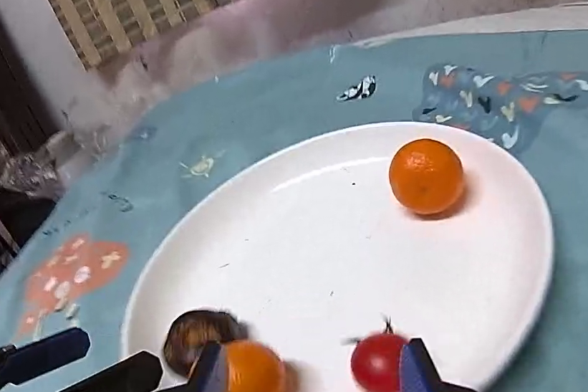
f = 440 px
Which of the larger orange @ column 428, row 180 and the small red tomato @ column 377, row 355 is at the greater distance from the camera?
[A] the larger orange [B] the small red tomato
A
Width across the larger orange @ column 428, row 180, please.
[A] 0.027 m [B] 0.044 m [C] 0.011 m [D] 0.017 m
B
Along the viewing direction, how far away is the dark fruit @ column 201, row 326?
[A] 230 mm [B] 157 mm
A
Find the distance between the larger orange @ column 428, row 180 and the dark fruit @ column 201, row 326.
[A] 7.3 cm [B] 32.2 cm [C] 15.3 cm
C
